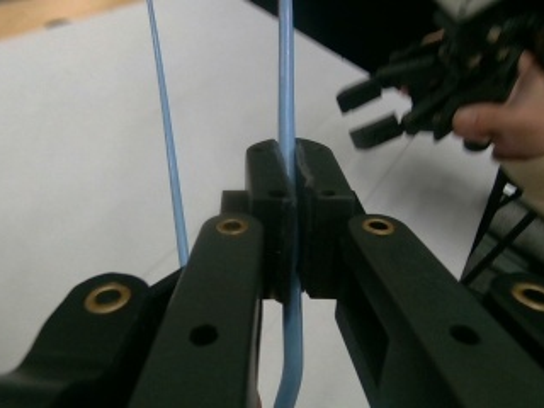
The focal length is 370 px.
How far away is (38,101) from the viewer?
0.327 meters

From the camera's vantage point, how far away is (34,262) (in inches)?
9.50

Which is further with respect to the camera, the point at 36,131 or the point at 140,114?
the point at 140,114

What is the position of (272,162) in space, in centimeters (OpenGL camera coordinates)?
(0.0, 1.2, -10.4)

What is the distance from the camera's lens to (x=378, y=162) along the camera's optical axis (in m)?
0.400

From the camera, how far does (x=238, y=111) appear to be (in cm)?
39.1

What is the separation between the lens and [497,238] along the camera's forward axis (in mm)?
1193

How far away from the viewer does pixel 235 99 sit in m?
0.403

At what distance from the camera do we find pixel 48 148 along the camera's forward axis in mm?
299

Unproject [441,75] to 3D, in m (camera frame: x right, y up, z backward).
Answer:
(0.140, 0.106, -0.309)

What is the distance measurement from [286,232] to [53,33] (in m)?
0.428

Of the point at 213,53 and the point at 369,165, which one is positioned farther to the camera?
the point at 213,53

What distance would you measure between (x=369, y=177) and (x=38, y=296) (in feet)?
0.999

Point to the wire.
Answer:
(288,102)

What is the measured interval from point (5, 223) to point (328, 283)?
0.258m

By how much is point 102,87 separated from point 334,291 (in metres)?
0.352

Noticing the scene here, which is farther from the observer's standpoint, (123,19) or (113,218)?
(123,19)

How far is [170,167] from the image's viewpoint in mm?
322
